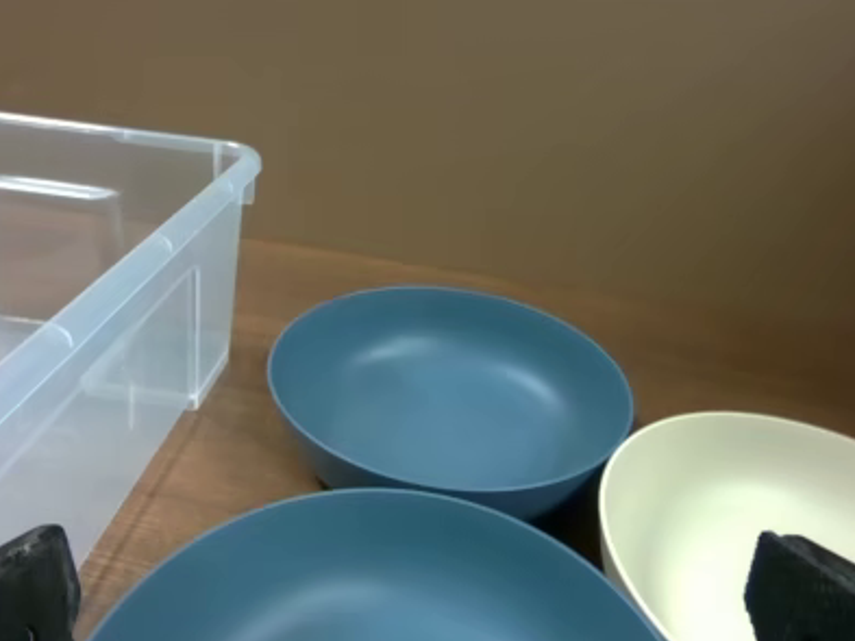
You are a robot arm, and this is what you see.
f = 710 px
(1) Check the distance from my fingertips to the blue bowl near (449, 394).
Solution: 14 inches.
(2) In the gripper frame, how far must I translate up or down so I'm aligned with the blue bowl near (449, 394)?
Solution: 7 inches down.
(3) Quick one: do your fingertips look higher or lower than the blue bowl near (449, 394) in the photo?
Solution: Lower.
